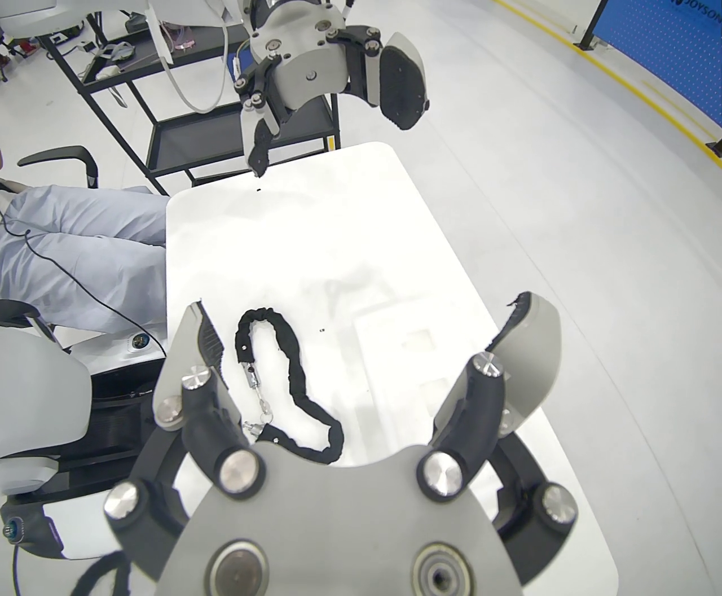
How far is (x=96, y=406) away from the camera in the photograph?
0.710 meters

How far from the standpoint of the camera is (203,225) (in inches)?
24.61

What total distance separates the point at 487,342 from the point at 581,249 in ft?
4.067

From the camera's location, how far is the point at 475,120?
1.737 metres

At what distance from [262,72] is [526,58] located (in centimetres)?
300.4

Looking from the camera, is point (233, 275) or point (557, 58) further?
point (557, 58)

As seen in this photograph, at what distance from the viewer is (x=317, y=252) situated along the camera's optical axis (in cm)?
58.3

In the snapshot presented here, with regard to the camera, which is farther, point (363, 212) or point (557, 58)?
point (557, 58)

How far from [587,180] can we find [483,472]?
6.032ft

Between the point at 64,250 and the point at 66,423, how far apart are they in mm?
490

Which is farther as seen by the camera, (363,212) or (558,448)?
(363,212)

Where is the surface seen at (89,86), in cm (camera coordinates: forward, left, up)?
(73.3, 79.9, 60.5)

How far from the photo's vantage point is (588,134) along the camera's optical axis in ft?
5.412

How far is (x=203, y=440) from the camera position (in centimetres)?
6.6

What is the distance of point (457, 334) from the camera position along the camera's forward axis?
1.533ft

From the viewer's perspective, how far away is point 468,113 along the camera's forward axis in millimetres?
1771

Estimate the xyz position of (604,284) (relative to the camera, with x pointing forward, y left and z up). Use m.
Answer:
(1.182, -1.177, 0.005)

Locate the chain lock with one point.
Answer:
(299, 371)

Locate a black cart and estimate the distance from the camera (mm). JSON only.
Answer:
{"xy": [185, 141], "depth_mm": 1101}
